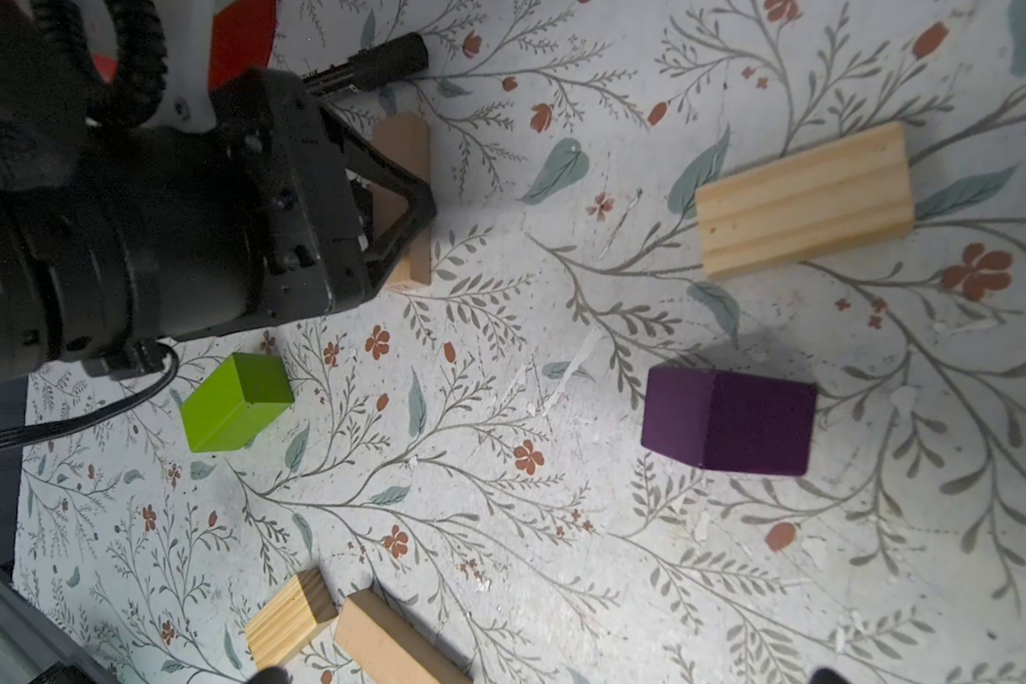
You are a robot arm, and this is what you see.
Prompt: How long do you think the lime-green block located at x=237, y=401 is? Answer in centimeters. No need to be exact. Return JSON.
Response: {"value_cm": 7}

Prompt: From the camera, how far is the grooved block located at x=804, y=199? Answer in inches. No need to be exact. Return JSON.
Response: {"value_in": 6}

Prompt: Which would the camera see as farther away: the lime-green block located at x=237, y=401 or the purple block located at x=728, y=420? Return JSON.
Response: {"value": "lime-green block"}

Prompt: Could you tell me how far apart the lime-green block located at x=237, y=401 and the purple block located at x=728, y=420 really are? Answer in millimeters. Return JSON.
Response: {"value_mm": 252}

